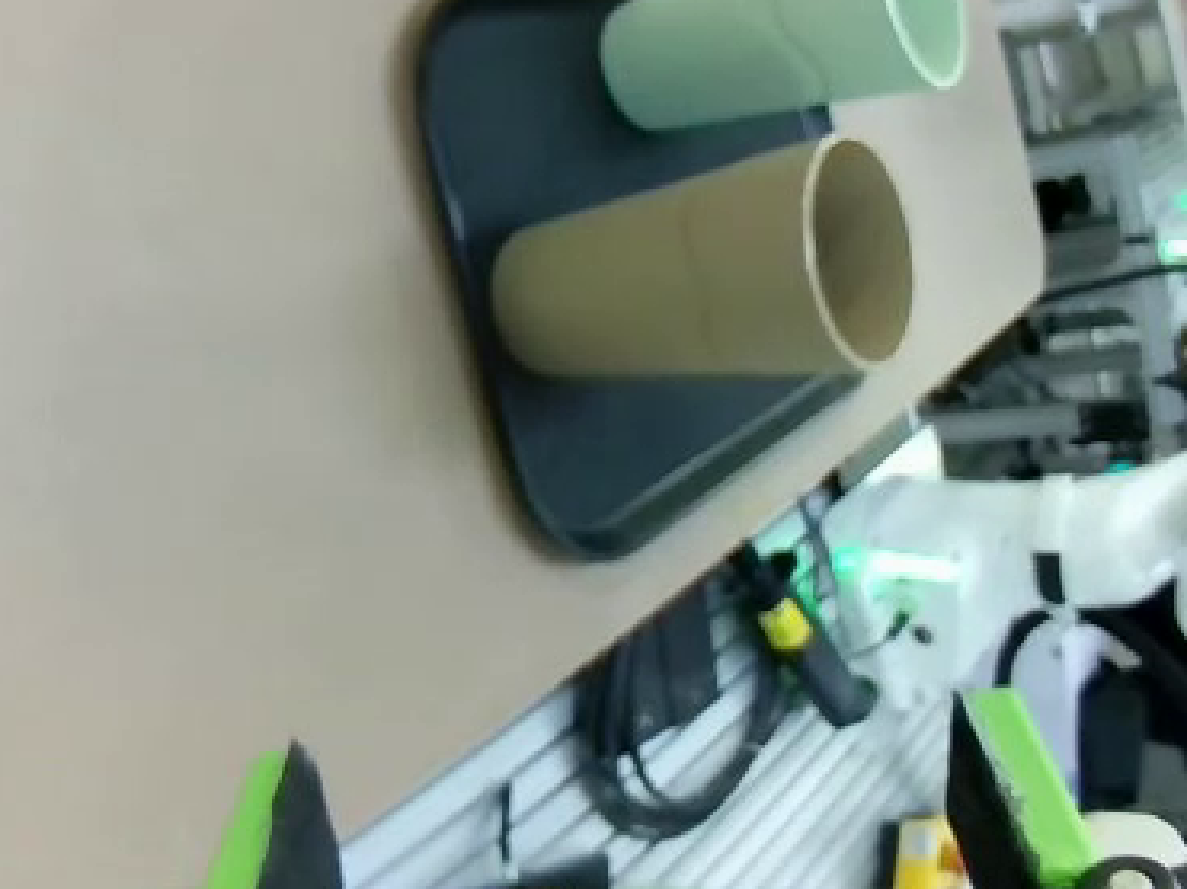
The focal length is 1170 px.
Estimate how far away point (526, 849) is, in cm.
66.8
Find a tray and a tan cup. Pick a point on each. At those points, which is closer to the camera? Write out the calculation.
Tray: pixel (526, 132), depth ~ 51.5 cm
Tan cup: pixel (766, 267), depth ~ 38.5 cm
Depths: 38.5 < 51.5
Answer: tan cup
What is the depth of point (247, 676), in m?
0.38
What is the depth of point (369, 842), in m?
0.58
